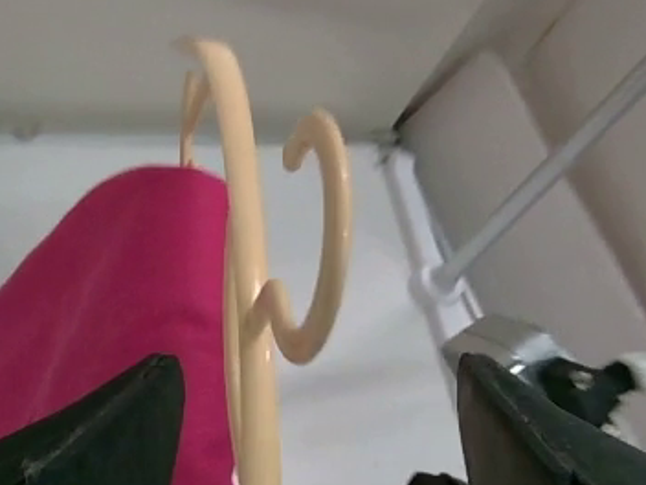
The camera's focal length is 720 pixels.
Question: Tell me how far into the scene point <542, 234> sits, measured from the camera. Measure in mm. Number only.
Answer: 856

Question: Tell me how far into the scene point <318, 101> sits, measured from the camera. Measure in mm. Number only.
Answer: 870

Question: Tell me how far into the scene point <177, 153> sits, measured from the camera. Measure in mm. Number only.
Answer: 791

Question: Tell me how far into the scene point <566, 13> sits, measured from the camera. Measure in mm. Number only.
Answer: 863

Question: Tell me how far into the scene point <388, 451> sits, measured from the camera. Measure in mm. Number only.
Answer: 701

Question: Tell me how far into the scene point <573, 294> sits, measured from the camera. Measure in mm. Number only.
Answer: 824

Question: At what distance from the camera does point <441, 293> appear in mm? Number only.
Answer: 824

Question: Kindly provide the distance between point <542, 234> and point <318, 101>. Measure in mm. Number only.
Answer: 311

